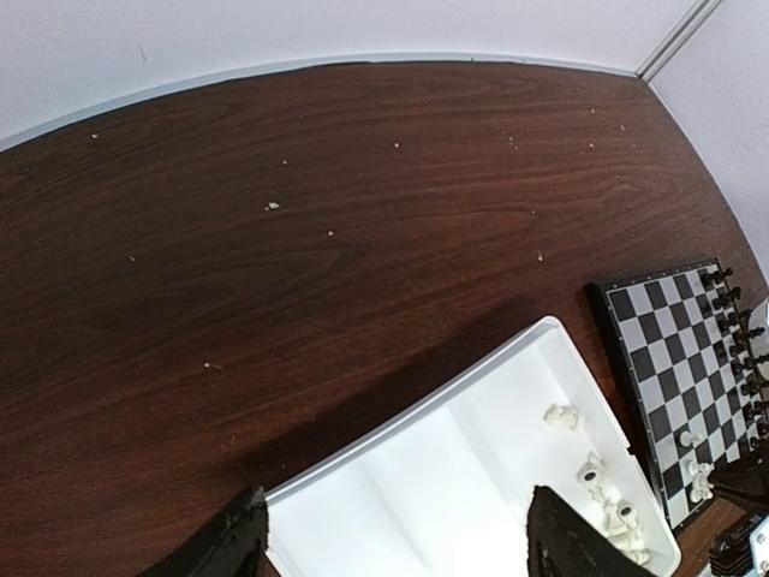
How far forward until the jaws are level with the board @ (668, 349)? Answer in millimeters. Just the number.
248
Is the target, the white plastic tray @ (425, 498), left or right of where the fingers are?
right
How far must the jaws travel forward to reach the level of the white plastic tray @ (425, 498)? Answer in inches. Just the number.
4.9
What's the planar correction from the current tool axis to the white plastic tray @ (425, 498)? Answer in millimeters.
right by 20 and down by 156
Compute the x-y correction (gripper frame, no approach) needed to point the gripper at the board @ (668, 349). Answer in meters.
right by 0.287 and down by 0.110
